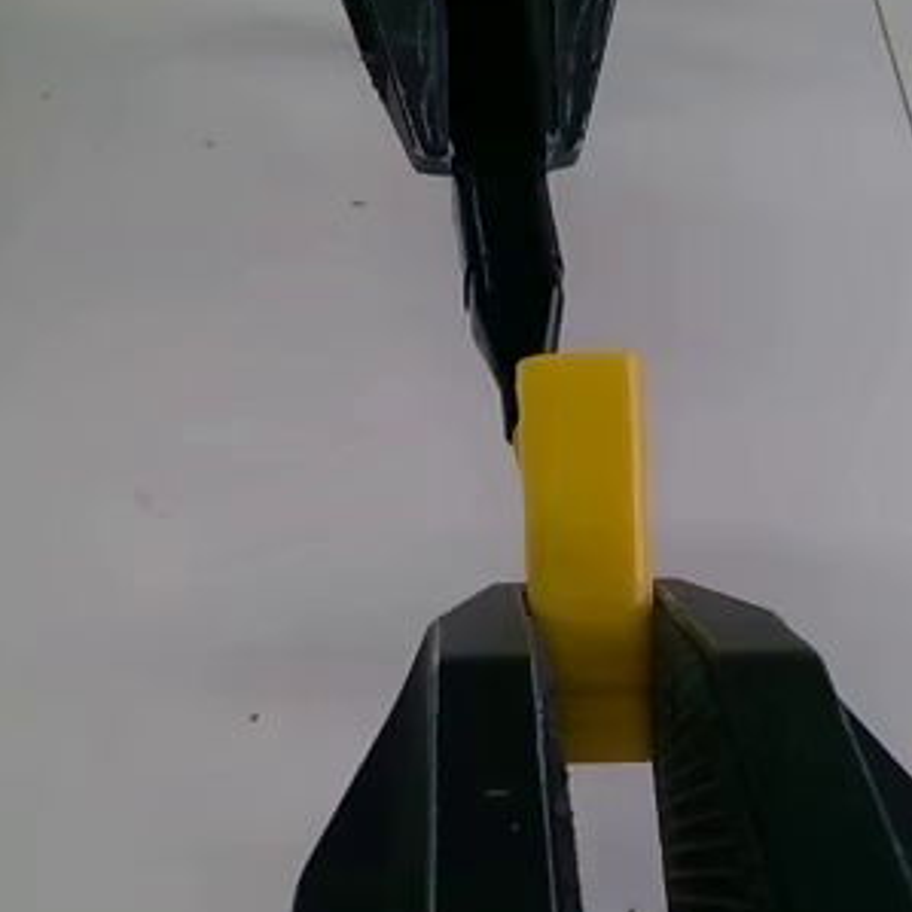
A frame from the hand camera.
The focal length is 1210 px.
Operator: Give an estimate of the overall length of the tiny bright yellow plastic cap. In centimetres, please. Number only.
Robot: 3.2
